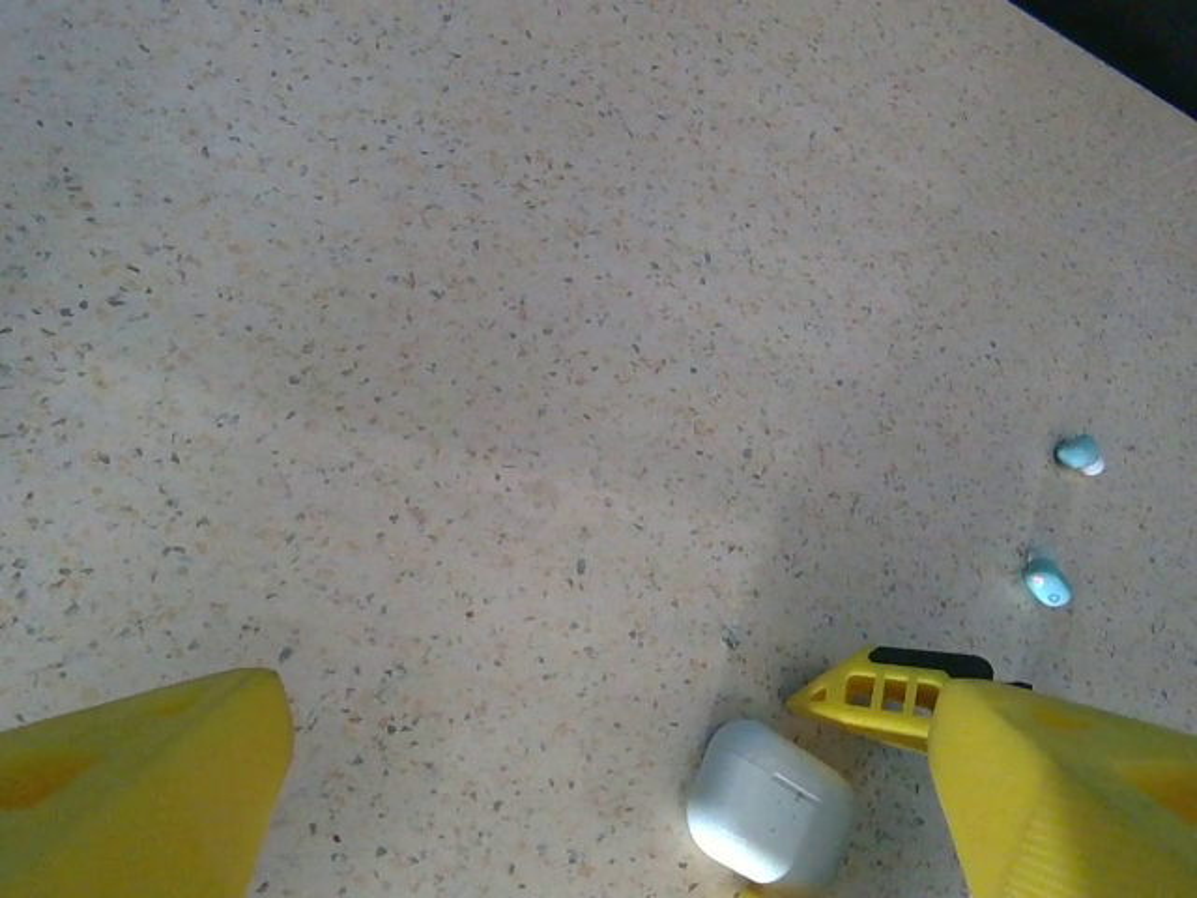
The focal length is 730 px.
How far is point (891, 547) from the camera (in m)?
0.307
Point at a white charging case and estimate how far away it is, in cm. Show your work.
Pixel: (767, 809)
Endpoints: (700, 770), (845, 853)
Span in the image = √((845 − 700)² + (853 − 770)²) = 167 px
True span ≈ 5.6 cm
Depth = focal length × true span ÷ span in the image = 730 × 5.6 ÷ 167 = 24.5 cm
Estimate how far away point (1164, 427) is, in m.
0.414
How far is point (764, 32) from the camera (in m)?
0.355
